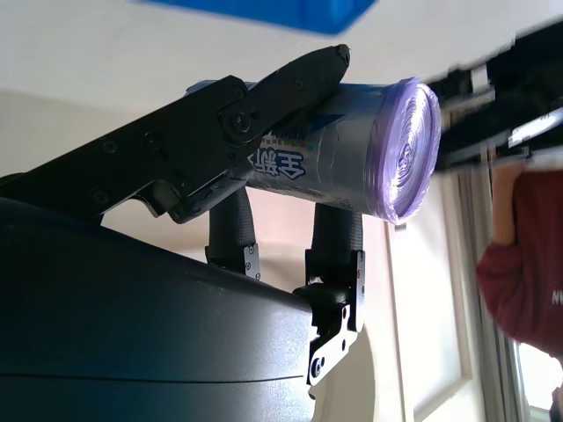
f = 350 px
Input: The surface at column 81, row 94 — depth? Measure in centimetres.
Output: Its depth is about 45.9 cm.
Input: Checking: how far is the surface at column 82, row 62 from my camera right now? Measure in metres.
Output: Somewhere near 0.387 m.
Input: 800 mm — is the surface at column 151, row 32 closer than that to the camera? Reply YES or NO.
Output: YES
